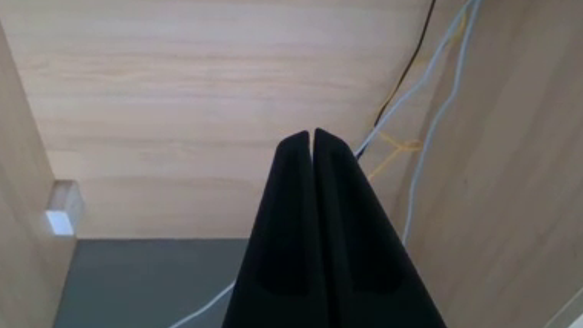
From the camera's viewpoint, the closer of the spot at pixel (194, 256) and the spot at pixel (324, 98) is the spot at pixel (324, 98).
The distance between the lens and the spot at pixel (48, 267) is 94 centimeters.
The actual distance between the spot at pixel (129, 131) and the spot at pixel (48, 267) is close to 30 centimeters.
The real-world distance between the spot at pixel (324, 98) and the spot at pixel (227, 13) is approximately 23 centimeters.
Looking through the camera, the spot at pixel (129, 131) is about 91 centimeters away.
